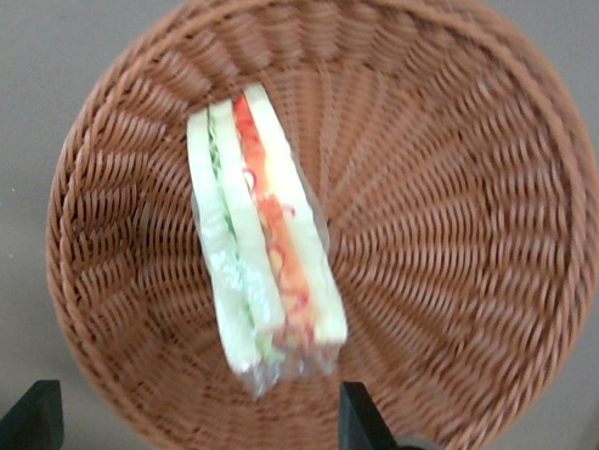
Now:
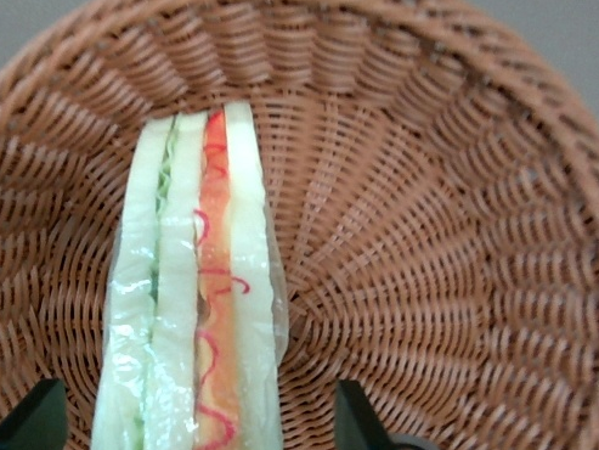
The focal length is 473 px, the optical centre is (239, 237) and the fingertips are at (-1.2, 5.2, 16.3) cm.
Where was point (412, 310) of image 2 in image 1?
[422, 214]
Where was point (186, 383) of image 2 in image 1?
[269, 276]
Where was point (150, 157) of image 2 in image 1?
[199, 141]
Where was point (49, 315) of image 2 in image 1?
[145, 282]
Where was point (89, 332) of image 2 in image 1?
[179, 288]
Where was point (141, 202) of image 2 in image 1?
[203, 173]
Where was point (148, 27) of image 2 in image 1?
[178, 48]
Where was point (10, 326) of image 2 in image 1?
[121, 295]
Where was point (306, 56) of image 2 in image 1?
[297, 39]
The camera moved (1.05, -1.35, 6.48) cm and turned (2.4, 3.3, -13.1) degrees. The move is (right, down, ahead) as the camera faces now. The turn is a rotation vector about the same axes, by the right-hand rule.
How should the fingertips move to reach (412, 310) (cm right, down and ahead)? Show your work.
Match in image 1: (422, 214)
Lens distortion: small
Corrected for the turn = (422, 214) rotated by (-2.4, -3.3, 13.1) degrees = (390, 272)
Shift in y = 272 - 310 = -38 px
Pixels from centre = 272 - 237 = 35 px
Depth = (focal length * move down - pixels from centre * move ahead) / shift = (473 * (-1.35) - 35 * 6.48) / (-38) = (-638.55 - 226.8) / (-38) = -865.35 / (-38) = 22.8 cm
Right of the camera = (x - centre x) * depth / focal length = (412 - 239) * 22.8 / 473 = 8.3 cm
Down from the camera = (y - centre y) * depth / focal length = (310 - 237) * 22.8 / 473 = 3.5 cm
Offset = (right, down, depth) - fingertips = (8.3, 3.5, 22.8) - (-1.2, 5.2, 16.3) = (9.5, -1.7, 6.5) cm
Between the fingers? no
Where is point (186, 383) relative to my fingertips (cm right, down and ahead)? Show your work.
Match in image 1: (269, 276)
Lens distortion: small
Corrected for the turn = (269, 276) rotated by (-2.4, -3.3, 13.1) degrees = (230, 299)
Shift in y = 299 - 383 = -84 px
Pixels from centre = 299 - 237 = 62 px
Depth = (focal length * move down - pixels from centre * move ahead) / shift = (473 * (-1.35) - 62 * 6.48) / (-84) = (-638.55 - 401.76) / (-84) = -1040.31 / (-84) = 12.4 cm
Right of the camera = (x - centre x) * depth / focal length = (186 - 239) * 12.4 / 473 = -1.4 cm
Down from the camera = (y - centre y) * depth / focal length = (383 - 237) * 12.4 / 473 = 3.8 cm
Offset = (right, down, depth) - fingertips = (-1.4, 3.8, 12.4) - (-1.2, 5.2, 16.3) = (-0.2, -1.4, -3.9) cm
Between the fingers? no
